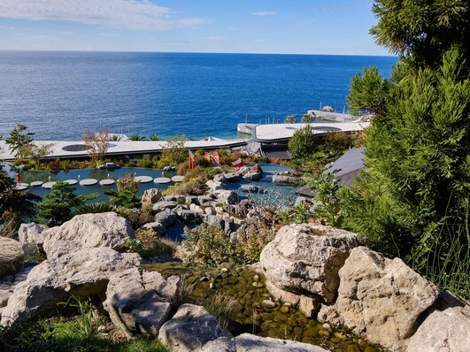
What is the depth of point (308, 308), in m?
4.43
